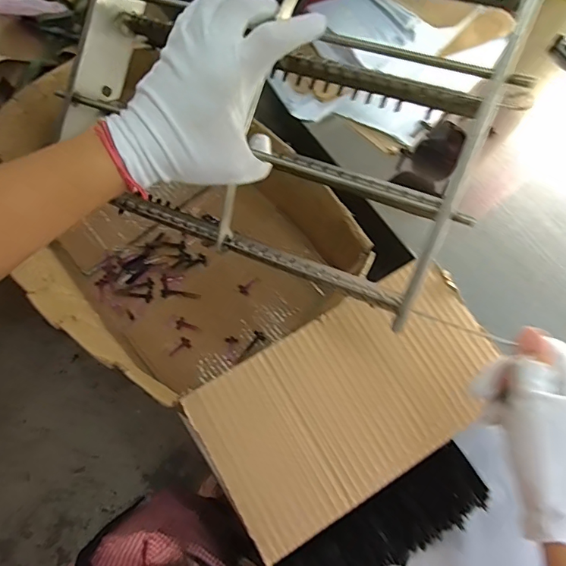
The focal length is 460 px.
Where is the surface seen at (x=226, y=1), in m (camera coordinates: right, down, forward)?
(-0.037, -0.182, 0.292)

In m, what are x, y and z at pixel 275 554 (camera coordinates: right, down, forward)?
(-0.006, 0.212, 0.366)

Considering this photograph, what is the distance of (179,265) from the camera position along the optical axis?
0.613 m

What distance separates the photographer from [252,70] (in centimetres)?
28.6

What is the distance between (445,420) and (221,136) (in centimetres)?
30.0

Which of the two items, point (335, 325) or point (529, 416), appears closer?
point (529, 416)

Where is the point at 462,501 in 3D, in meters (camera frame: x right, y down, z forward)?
(0.154, 0.187, 0.402)

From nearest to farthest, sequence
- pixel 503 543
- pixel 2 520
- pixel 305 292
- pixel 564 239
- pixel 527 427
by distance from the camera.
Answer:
pixel 527 427, pixel 503 543, pixel 564 239, pixel 305 292, pixel 2 520

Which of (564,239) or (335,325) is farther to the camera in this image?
(564,239)

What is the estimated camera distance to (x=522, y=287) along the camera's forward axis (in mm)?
489

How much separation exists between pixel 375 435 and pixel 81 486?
3.653 ft

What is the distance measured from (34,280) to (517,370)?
0.455 metres

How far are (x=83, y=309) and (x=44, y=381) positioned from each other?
0.869m

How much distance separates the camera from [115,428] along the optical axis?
1270 mm

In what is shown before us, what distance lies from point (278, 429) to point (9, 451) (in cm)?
114.3

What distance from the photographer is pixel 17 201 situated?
277 millimetres

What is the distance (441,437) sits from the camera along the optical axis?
402 millimetres

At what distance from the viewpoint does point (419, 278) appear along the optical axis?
0.955ft

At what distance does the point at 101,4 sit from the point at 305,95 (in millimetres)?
252

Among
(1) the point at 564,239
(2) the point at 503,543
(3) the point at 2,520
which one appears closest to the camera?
(2) the point at 503,543

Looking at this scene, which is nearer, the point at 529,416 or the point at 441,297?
the point at 529,416

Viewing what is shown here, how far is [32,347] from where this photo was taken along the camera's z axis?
1.238 m

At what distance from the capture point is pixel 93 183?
0.934ft
